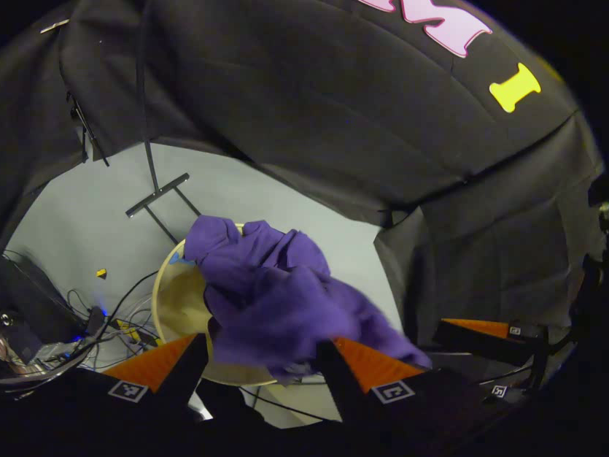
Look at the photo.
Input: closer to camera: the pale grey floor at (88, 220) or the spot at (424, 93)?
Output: the spot at (424, 93)
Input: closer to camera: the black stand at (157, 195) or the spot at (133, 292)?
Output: the spot at (133, 292)
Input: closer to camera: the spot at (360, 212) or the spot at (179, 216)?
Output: the spot at (179, 216)
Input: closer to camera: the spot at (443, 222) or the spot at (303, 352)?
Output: the spot at (303, 352)
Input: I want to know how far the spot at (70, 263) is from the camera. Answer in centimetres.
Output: around 46.7 cm
